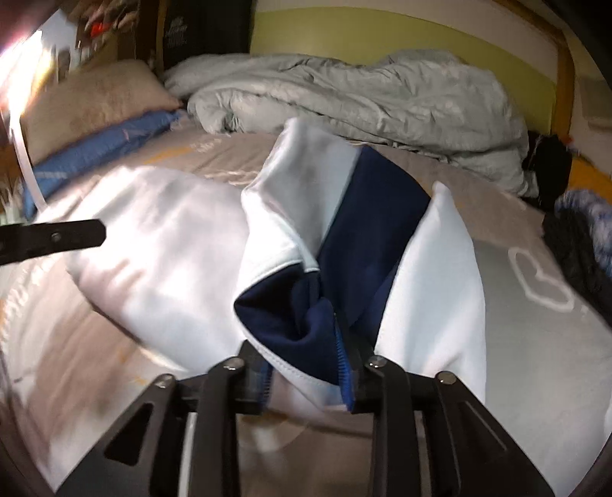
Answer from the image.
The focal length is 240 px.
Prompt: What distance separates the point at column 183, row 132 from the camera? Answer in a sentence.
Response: Its depth is about 649 millimeters.

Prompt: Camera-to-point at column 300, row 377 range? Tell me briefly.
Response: Depth: 86 millimeters.

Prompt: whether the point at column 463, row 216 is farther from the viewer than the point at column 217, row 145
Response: No.

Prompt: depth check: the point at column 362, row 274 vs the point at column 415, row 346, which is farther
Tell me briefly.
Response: The point at column 362, row 274, I'd say.

